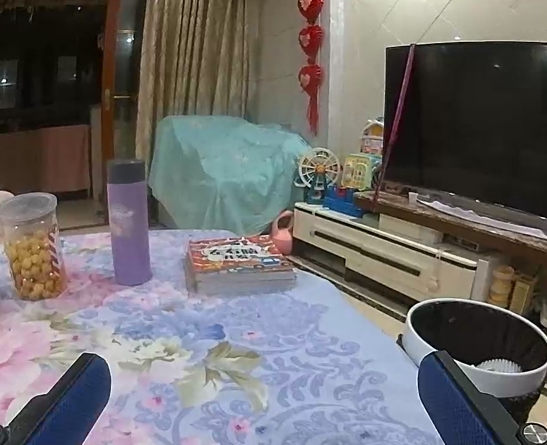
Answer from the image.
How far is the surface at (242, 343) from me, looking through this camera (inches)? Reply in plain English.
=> Looking through the camera, the surface at (242, 343) is about 16.3in away.
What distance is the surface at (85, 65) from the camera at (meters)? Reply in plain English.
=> The surface at (85, 65) lies at roughly 3.107m from the camera.
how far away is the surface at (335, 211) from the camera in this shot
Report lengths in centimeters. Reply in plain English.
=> The camera sees the surface at (335, 211) at a depth of 197.9cm.
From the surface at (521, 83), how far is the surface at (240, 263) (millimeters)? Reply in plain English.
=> A straight line from the surface at (521, 83) to the surface at (240, 263) would be 1315mm long.
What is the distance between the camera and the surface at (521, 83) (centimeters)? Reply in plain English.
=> From where the picture was taken, the surface at (521, 83) is about 114.9cm away.
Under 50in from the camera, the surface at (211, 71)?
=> no
